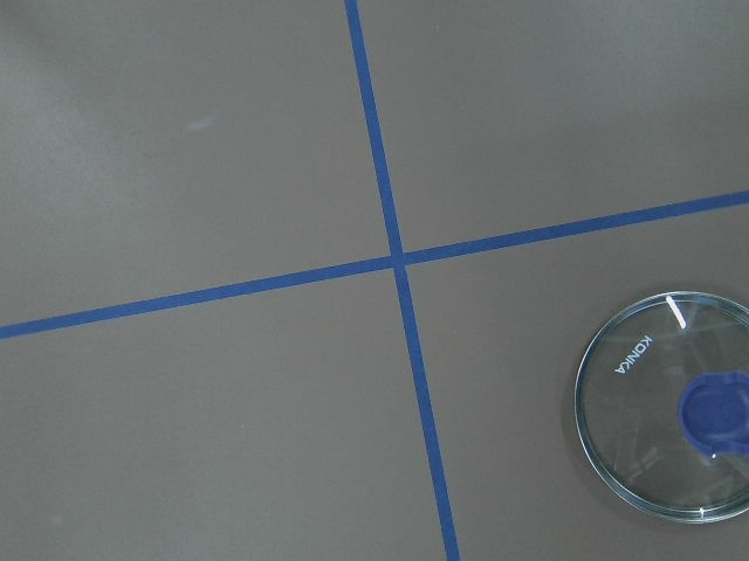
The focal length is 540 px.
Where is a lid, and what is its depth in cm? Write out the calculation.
Position in the image: (661, 390)
Edges: (662, 295), (662, 517)
Apparent size = 517 - 295 = 222 px
Physical size: about 17.1 cm
Depth = focal length * physical size / apparent size = 540 * 17.1 / 222 = 41.6 cm
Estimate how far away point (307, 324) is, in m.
0.446
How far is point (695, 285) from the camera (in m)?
0.434
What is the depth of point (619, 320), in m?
0.429
